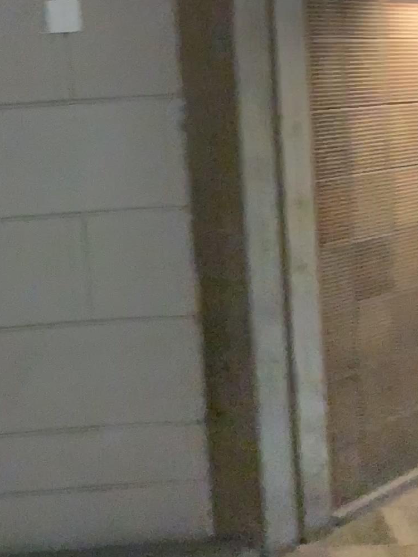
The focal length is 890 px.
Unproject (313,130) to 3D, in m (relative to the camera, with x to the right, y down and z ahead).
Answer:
(0.38, -0.55, 3.26)

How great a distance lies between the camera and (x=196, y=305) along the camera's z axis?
3209mm

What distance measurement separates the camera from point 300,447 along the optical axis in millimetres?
3360

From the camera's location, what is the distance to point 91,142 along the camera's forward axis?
311cm

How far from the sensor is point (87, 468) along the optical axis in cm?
332

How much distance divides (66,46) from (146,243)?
748 millimetres

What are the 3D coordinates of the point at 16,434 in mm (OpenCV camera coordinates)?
(-707, 573, 3280)

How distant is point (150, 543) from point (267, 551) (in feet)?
1.39

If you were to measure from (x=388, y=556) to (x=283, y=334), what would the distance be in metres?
0.84

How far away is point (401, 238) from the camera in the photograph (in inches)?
146

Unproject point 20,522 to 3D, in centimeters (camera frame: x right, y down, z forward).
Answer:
(-70, 90, 332)

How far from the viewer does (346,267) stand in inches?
136

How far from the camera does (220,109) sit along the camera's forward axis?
2.99m

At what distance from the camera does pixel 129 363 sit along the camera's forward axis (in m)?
3.26

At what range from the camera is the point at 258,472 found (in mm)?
3184
